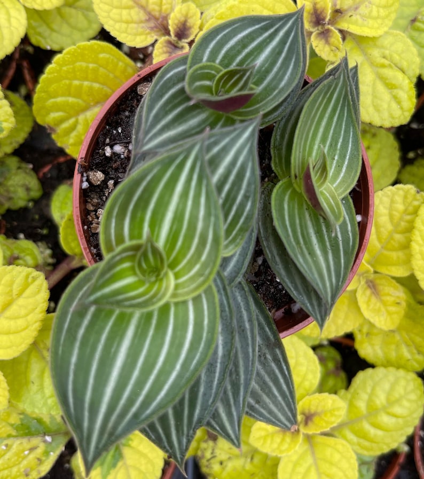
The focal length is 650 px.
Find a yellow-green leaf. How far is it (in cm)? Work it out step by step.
Position in the image: (79, 89)
Edges: (51, 130), (111, 45)
Apparent size = sqrt((111 - 51)**2 + (130 - 45)**2) = 104 px
Physical size ~ 4.0 cm
Depth = focal length * physical size / apparent size = 650 * 4.0 / 104 = 25.0 cm
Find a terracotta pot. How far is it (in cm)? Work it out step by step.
Position in the image: (280, 316)
Edges: (81, 147), (363, 254)
Apparent size = sqrt((363 - 81)**2 + (254 - 147)**2) = 302 px
Physical size ~ 10.8 cm
Depth = focal length * physical size / apparent size = 650 * 10.8 / 302 = 23.2 cm
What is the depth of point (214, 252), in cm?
16.1
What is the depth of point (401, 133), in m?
0.31
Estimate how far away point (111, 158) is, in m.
0.24
